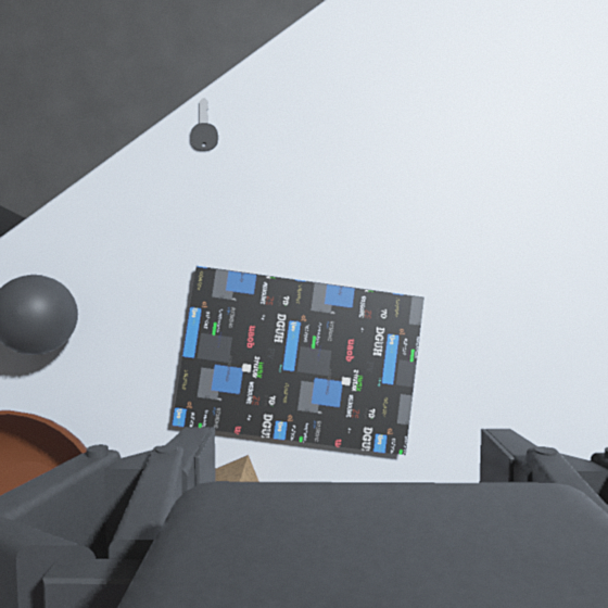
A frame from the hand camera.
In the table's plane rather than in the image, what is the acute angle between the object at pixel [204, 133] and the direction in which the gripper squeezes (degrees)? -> 89 deg
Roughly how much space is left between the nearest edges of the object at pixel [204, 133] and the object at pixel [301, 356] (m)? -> 0.107 m
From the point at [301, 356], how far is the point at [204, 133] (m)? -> 0.221 m
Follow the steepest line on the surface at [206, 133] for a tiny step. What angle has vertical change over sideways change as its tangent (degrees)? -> 0 deg
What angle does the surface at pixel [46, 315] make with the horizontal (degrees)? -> 38 deg
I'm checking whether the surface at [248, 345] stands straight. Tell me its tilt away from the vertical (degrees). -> 90 deg
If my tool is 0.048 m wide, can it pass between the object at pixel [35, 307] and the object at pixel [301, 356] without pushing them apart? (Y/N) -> Y
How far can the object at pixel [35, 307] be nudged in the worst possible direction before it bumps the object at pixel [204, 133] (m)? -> 0.167 m
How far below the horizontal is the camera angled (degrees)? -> 85 deg
